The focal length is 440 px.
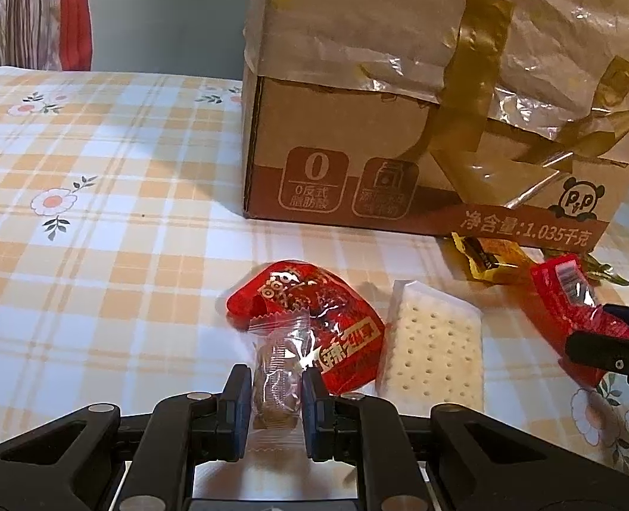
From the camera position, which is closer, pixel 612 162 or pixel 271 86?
pixel 271 86

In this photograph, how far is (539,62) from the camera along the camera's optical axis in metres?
0.211

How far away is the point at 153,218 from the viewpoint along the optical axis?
0.250 m

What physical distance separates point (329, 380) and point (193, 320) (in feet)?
0.227

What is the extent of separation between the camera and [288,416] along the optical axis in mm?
134

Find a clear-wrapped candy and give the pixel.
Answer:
(277, 379)

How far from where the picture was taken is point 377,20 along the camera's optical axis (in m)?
0.193

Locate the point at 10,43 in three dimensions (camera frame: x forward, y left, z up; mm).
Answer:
(468, 423, 311)

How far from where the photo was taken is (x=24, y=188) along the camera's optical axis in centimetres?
24.7

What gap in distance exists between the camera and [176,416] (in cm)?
8.7

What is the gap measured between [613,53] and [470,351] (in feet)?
0.667

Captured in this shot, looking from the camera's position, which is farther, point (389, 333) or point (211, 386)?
point (389, 333)

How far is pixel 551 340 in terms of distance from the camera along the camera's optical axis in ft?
0.782

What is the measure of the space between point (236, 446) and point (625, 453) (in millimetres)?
218

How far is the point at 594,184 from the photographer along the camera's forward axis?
27.6cm

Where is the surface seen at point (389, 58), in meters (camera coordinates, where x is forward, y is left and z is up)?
(0.207, -0.039, 0.099)

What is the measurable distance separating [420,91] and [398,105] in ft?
0.049

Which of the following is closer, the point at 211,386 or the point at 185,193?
the point at 211,386
